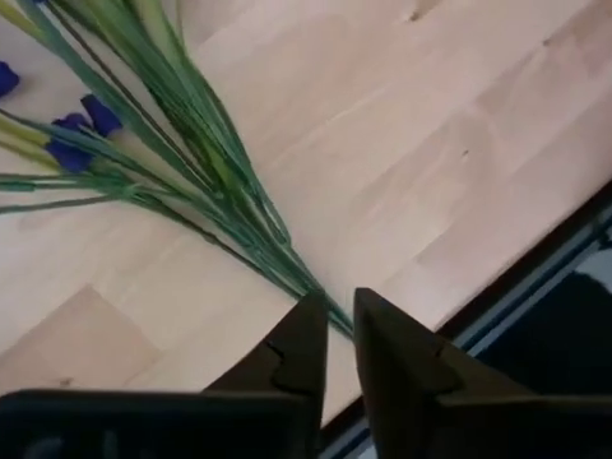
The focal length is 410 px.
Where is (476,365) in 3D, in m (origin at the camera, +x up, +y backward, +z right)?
(-0.021, -0.065, 0.026)

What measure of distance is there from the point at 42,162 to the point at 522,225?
0.246 m

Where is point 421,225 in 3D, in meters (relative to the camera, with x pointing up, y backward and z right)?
(0.002, -0.221, 0.061)

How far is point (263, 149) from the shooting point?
0.612ft

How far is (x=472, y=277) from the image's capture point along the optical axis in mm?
240

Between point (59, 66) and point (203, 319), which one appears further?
point (203, 319)

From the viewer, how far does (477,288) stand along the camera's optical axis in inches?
9.58

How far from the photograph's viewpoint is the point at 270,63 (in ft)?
0.590

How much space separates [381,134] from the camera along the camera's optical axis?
20.2 centimetres

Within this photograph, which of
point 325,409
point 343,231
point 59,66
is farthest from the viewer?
point 325,409

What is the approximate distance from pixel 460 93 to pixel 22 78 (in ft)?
0.642

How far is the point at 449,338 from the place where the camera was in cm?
24.0

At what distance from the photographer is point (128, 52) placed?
158 millimetres

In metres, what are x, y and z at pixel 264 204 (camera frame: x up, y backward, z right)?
(0.011, -0.190, -0.019)

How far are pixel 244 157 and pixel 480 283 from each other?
0.155m

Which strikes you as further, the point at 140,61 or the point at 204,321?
the point at 204,321

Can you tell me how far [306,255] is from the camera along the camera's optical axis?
0.669 feet

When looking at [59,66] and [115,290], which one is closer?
[59,66]

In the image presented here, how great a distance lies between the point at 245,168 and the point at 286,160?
20mm

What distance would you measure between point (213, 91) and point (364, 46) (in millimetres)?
72

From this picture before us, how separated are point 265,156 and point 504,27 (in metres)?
0.137

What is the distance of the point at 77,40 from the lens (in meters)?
0.154

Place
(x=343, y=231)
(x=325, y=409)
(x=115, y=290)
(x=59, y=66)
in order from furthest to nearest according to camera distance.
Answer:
(x=325, y=409) > (x=343, y=231) > (x=115, y=290) > (x=59, y=66)
